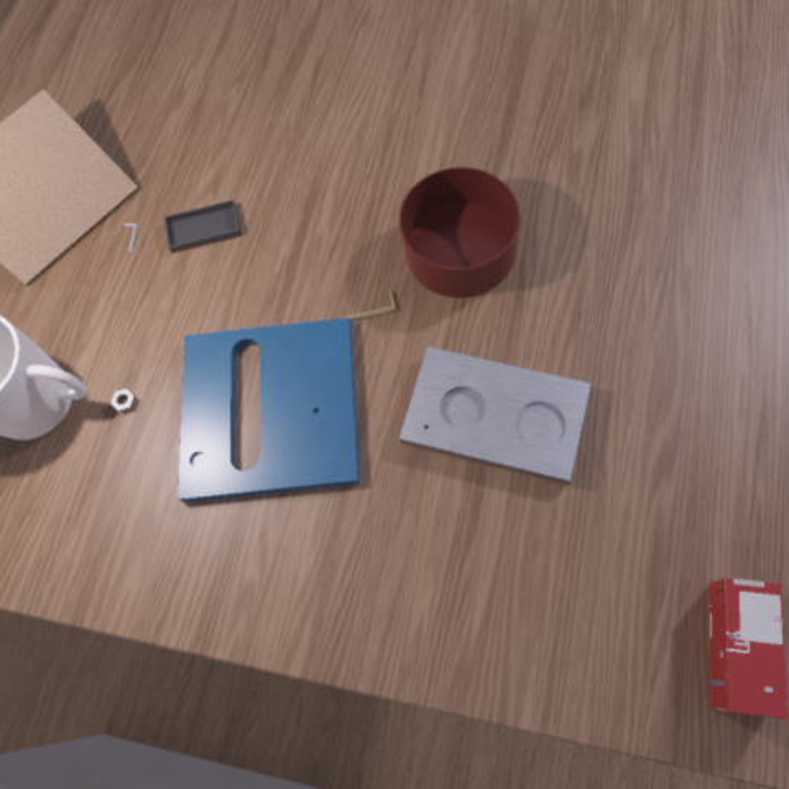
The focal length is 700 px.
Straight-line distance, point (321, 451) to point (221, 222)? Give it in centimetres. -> 28.9
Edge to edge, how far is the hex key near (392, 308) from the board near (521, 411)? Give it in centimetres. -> 5.7
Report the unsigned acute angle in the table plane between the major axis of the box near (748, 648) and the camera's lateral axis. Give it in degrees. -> 82
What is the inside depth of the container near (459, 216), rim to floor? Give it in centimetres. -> 5.4
